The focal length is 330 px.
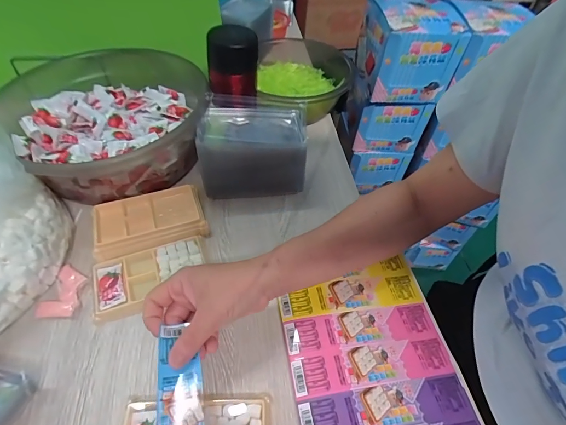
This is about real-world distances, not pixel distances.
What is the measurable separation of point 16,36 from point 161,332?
555mm

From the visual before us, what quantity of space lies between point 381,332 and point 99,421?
0.293 meters

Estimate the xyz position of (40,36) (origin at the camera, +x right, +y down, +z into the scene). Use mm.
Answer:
(-385, -279, 544)

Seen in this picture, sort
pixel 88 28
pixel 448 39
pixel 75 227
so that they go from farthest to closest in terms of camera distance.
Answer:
pixel 448 39, pixel 88 28, pixel 75 227

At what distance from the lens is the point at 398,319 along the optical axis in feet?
1.234

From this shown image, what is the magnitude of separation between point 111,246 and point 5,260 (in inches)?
4.08

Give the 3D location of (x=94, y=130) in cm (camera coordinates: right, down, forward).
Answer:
(-27.9, -12.1, 50.2)

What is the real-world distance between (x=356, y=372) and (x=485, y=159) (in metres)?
0.236

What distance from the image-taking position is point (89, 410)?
31.3 cm

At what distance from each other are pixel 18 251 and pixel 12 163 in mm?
98

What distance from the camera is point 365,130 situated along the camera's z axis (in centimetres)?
73.8

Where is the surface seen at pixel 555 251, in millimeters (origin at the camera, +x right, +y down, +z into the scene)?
(182, 26, 219)

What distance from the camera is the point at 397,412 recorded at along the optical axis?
309 millimetres

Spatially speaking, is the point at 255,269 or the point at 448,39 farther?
the point at 448,39

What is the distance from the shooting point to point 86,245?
0.456 meters

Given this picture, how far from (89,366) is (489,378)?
1.328 feet

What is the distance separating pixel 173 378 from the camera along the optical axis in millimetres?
283

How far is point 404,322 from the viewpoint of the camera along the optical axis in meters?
0.374

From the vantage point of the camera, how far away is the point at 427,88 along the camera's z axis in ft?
2.179

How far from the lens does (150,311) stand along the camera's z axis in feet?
1.024

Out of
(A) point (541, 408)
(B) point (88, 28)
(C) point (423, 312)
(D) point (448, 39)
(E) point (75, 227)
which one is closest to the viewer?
(A) point (541, 408)

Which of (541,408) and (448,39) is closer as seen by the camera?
(541,408)

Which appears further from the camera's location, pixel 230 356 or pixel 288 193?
pixel 288 193
